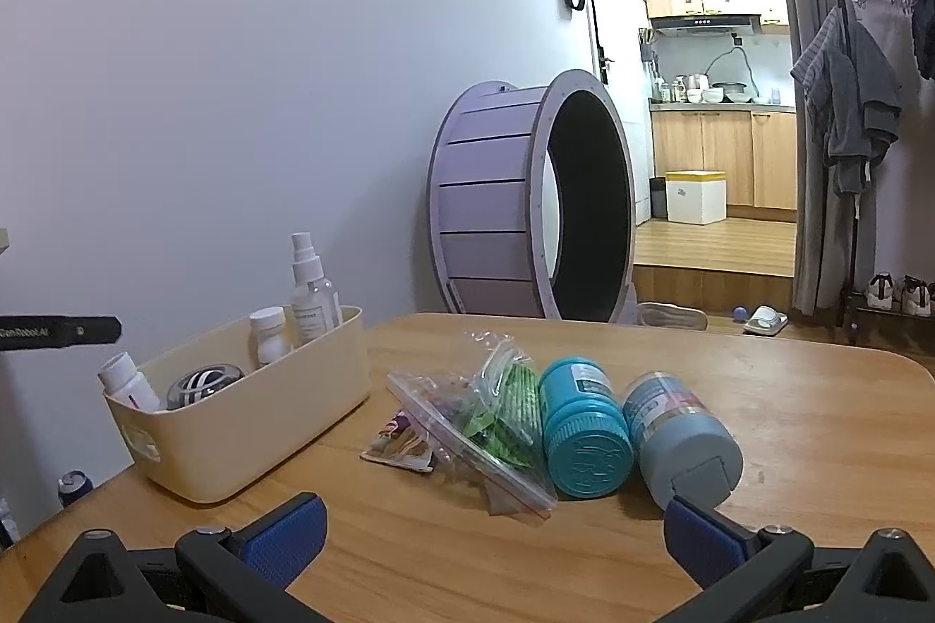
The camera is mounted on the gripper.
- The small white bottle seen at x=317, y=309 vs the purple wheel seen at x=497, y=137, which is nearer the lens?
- the small white bottle
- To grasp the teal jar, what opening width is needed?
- about 4.4 cm
